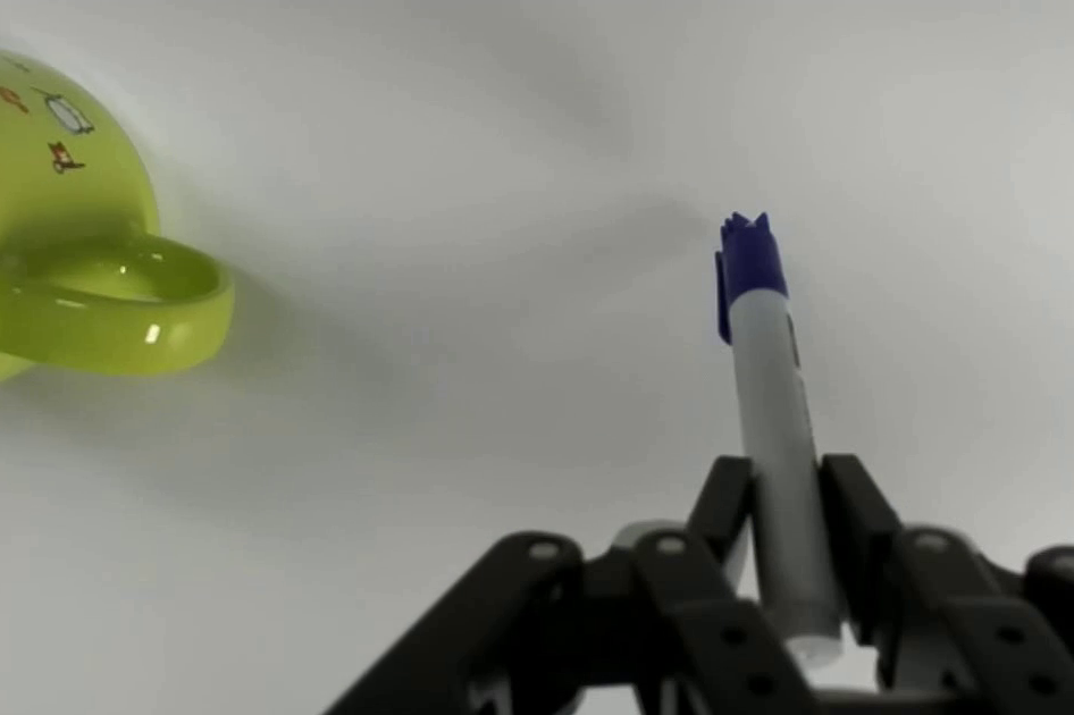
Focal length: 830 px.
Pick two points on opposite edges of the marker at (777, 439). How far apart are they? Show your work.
Physical span ≈ 1.3 cm
Endpoints: (744, 445), (811, 434)
Apparent span = √((811 − 744)² + (445 − 434)²) = 68 px
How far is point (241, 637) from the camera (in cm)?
28.6
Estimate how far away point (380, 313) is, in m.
0.25
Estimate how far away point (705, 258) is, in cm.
25.4
